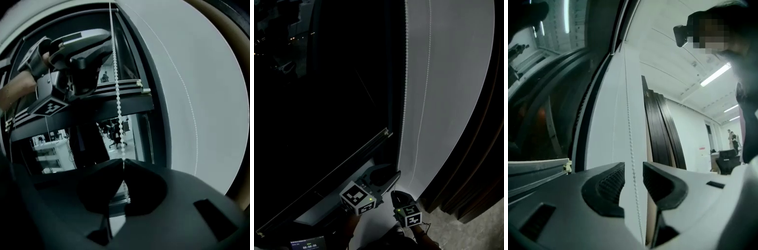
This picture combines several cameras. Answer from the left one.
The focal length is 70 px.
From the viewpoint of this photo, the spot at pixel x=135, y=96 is 0.275 meters away.
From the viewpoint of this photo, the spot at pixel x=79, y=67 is 0.098 meters away.
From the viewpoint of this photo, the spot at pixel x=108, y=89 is 0.243 meters away.
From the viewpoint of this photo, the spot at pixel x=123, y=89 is 0.253 meters away.
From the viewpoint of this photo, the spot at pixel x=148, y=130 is 0.390 meters away.
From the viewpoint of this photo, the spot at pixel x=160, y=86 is 0.253 meters away.
